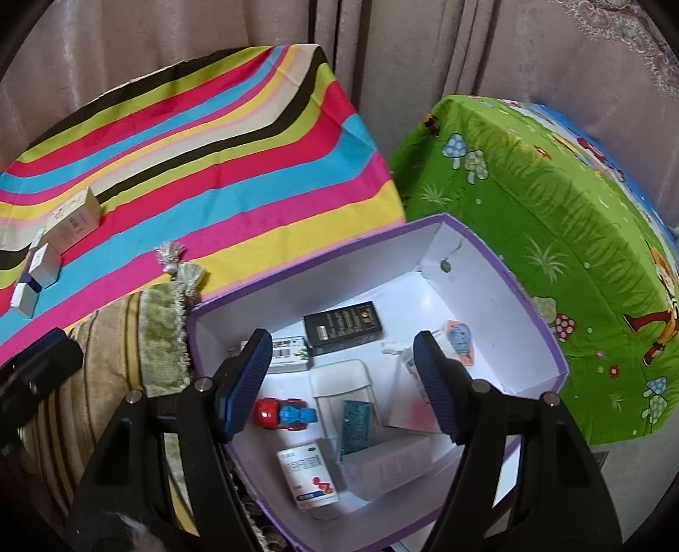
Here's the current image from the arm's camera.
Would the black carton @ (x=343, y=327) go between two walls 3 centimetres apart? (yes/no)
No.
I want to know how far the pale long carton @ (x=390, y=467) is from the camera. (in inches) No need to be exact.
7 inches.
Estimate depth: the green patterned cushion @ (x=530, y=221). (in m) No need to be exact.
0.33 metres.
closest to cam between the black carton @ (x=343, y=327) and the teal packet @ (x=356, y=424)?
The teal packet.
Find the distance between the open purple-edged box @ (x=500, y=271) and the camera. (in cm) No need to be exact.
25 centimetres.
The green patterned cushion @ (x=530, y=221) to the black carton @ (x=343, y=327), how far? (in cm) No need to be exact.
33 centimetres.
